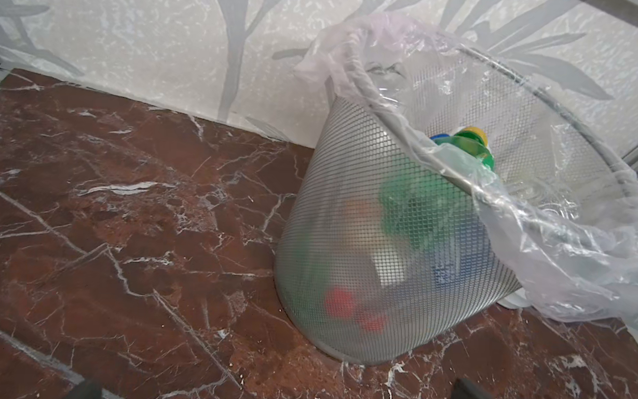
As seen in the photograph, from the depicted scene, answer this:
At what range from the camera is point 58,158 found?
42.9 cm

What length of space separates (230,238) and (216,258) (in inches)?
1.48

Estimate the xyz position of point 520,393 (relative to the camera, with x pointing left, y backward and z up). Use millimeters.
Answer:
(-266, -507, -244)

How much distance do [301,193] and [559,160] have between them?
0.26 m

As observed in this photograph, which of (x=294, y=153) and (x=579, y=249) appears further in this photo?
(x=294, y=153)

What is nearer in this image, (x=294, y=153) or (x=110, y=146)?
(x=110, y=146)

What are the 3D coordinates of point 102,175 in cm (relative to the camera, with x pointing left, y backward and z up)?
(29.6, -44.1, 3.0)

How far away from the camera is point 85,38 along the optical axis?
0.52 metres

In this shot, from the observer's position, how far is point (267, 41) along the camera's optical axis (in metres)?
0.56

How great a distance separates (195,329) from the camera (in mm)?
372

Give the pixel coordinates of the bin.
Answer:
(344, 215)

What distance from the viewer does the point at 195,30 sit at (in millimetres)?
532

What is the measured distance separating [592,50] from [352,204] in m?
0.57

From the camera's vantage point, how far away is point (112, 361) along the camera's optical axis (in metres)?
0.32

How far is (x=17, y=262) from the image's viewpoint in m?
0.33

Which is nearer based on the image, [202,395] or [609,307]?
[609,307]

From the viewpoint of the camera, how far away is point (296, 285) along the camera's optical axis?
0.40m

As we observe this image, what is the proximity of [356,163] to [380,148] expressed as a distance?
1.43 inches
